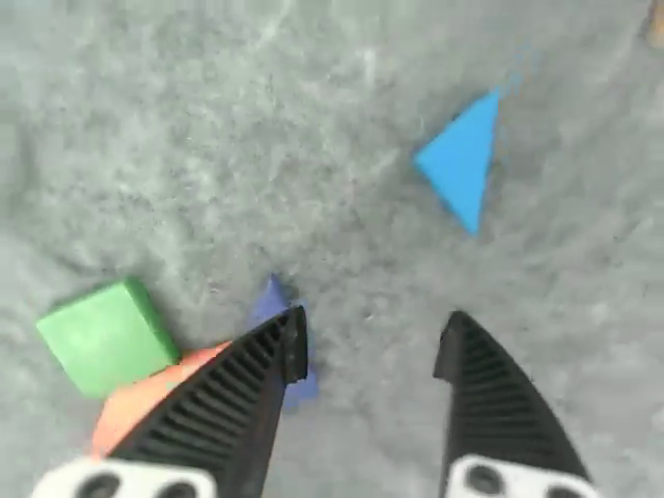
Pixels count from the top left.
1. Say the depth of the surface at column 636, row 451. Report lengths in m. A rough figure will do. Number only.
0.21
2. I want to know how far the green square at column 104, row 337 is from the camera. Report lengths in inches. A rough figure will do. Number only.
7
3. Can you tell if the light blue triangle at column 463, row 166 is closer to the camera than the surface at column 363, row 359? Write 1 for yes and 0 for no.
1
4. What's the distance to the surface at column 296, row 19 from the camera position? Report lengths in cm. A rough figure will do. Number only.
16
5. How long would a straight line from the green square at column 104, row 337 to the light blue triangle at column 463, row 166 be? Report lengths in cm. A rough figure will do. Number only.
14
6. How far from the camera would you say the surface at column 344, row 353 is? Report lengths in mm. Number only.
186
